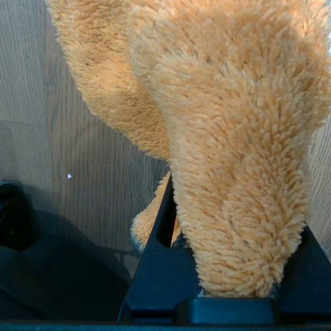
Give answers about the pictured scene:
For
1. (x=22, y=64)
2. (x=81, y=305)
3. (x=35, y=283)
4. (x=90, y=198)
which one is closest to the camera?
(x=35, y=283)

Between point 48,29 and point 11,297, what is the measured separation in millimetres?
344

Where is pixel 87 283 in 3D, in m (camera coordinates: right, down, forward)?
(-0.115, 0.178, 0.456)

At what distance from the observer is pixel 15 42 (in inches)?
17.36

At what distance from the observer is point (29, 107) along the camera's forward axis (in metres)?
0.476

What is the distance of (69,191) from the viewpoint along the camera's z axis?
0.523 m

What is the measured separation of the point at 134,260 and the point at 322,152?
38.0 centimetres

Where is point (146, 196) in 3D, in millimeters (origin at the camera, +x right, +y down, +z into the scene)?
(-31, 52, 504)

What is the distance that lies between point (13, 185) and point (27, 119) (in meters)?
0.113

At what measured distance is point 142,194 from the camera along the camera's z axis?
50.3 centimetres

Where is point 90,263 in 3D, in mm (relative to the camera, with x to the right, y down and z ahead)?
(-122, 161, 502)

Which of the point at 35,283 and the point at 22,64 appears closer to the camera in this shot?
the point at 35,283

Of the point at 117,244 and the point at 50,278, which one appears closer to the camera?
the point at 50,278

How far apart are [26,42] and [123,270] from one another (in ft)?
1.359

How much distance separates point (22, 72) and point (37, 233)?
0.937 ft

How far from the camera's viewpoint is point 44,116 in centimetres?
47.8

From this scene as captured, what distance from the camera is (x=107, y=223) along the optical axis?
536mm

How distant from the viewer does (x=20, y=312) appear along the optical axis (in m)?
0.326

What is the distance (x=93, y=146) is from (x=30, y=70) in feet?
0.460

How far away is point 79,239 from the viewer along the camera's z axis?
56.0 centimetres

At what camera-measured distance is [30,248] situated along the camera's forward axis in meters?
0.464

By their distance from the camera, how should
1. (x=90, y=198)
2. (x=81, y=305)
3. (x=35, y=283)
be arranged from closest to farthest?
(x=35, y=283), (x=81, y=305), (x=90, y=198)
